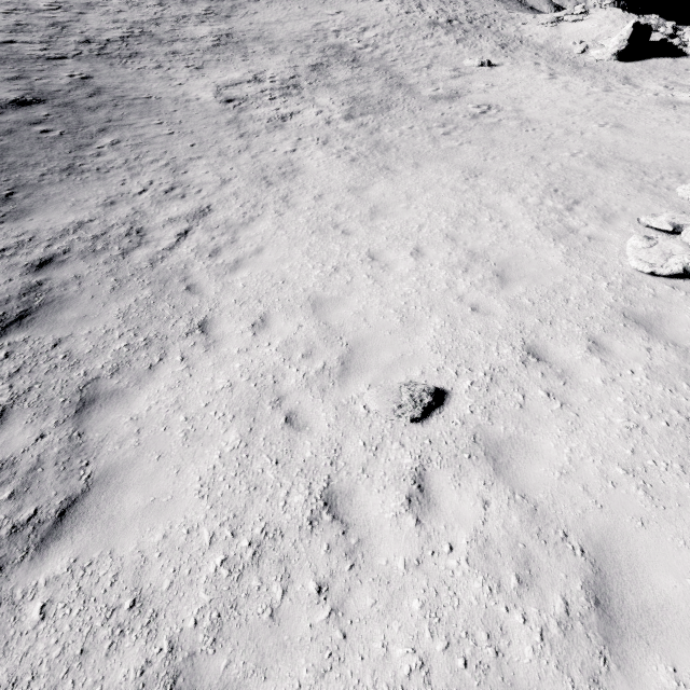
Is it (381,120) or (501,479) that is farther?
(381,120)

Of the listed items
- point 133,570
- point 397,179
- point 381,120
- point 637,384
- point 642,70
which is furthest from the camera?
point 642,70

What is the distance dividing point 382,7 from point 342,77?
22157mm

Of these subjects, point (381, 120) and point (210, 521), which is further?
point (381, 120)

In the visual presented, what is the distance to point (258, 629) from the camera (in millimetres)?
3381

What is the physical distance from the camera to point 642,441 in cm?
465

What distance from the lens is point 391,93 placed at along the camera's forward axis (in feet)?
66.8

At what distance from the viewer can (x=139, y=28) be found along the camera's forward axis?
2327 cm

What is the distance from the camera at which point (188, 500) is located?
4.24 m

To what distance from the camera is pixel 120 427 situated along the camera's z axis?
4.98 metres

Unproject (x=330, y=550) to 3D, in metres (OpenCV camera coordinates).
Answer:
(-0.16, 2.31, 3.89)

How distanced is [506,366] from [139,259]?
8.09 m

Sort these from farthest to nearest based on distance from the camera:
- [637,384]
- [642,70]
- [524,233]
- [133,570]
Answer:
[642,70]
[524,233]
[637,384]
[133,570]

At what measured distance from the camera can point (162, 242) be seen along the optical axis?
8609mm

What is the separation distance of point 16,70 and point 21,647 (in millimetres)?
21813

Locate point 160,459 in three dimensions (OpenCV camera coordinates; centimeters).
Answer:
(-248, 154, 463)

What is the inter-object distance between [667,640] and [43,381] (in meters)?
8.31

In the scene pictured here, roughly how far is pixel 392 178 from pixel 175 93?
12908mm

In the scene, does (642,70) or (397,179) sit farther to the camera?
(642,70)

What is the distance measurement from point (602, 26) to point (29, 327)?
151 ft

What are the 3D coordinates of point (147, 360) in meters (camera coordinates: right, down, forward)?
(-3.40, 0.27, 5.93)

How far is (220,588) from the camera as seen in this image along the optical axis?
11.8 ft

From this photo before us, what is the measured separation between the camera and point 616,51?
83.3ft
